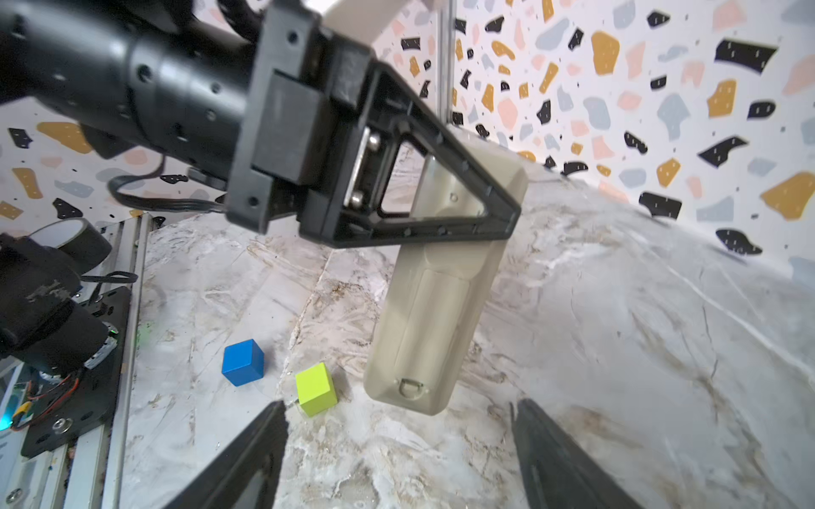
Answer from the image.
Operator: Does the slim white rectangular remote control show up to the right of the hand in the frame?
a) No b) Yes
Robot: b) Yes
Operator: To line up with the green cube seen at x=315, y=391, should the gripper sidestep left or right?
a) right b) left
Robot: b) left
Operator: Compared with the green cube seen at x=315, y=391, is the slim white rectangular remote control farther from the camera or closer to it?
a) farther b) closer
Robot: b) closer
